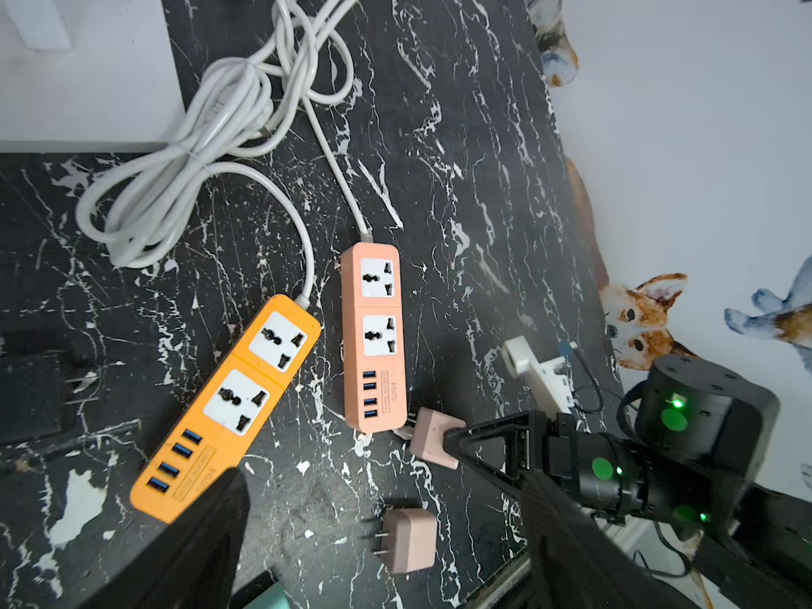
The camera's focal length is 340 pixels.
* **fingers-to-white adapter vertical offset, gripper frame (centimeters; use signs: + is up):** -22.3
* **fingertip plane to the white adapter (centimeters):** 11.4
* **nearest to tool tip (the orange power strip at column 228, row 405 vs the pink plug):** orange power strip
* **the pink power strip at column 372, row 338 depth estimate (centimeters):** 30.3
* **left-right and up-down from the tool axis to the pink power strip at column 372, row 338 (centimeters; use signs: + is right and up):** [-1.4, -7.8]
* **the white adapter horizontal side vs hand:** right
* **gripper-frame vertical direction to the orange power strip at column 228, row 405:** down
